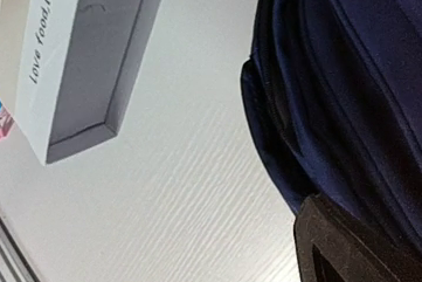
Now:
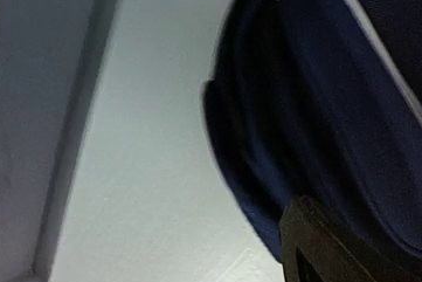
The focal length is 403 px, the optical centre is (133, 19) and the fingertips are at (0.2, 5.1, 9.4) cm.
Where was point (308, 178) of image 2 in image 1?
[362, 167]
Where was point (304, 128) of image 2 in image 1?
[357, 109]
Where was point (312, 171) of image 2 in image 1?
[366, 159]
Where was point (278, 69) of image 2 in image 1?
[323, 41]
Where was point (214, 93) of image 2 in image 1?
[253, 75]
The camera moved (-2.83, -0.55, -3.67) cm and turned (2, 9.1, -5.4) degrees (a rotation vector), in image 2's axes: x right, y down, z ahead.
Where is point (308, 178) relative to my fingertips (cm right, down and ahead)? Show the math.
Same point in image 1: (362, 167)
Lens distortion: too large to triangulate
Depth: about 22.9 cm
Right of the camera: about 11.2 cm
Down from the camera: about 10.2 cm
Offset = (right, down, depth) - fingertips = (11.2, 10.2, 22.9) - (0.2, 5.1, 9.4) = (11.0, 5.1, 13.5) cm
If I closed now, would that point be between the fingertips? no
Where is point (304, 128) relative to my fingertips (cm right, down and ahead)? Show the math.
Same point in image 1: (357, 109)
Lens distortion: too large to triangulate
Depth: about 24.2 cm
Right of the camera: about 11.2 cm
Down from the camera: about 7.1 cm
Offset = (right, down, depth) - fingertips = (11.2, 7.1, 24.2) - (0.2, 5.1, 9.4) = (11.0, 2.0, 14.8) cm
If I closed now, would that point be between the fingertips? no
